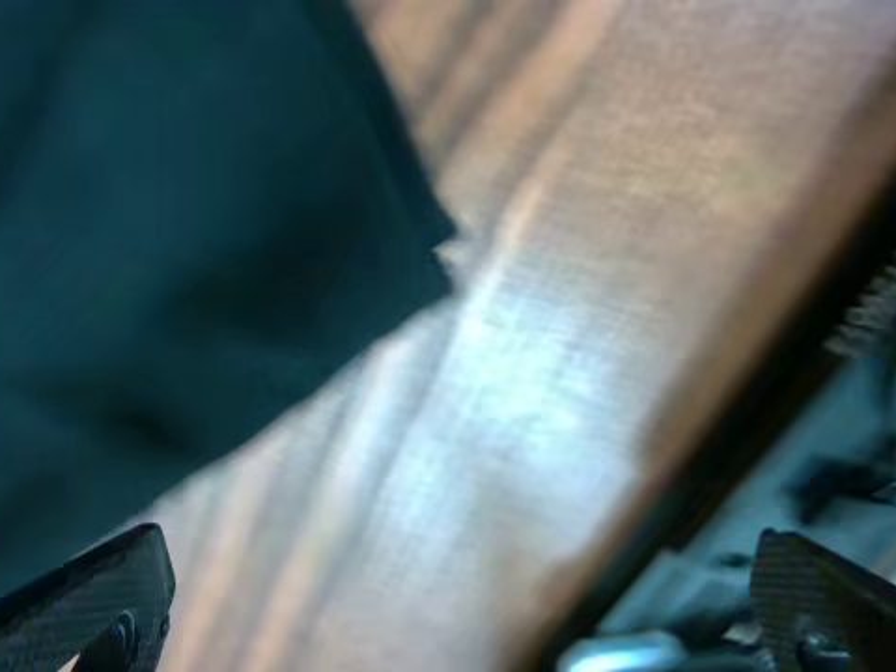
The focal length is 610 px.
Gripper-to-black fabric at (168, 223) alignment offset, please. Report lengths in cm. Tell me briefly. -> 6.1 centimeters left and 4.2 centimeters up should do it.
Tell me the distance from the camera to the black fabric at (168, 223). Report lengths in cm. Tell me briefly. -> The black fabric at (168, 223) sits about 11.9 centimeters away.
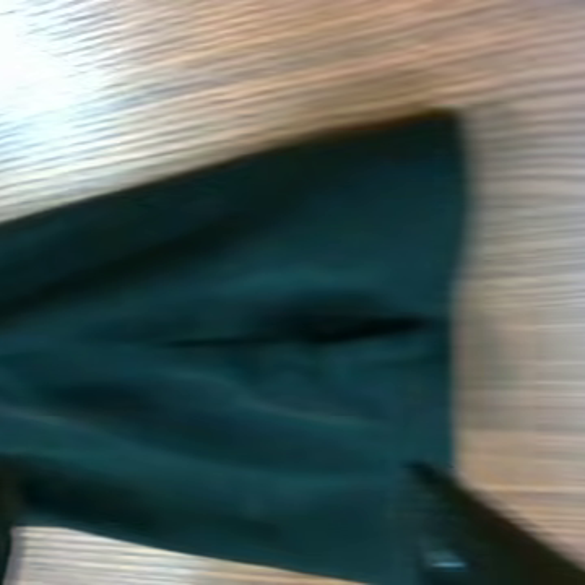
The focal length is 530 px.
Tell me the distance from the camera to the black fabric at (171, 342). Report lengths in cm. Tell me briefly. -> The black fabric sits about 20.1 centimeters away.
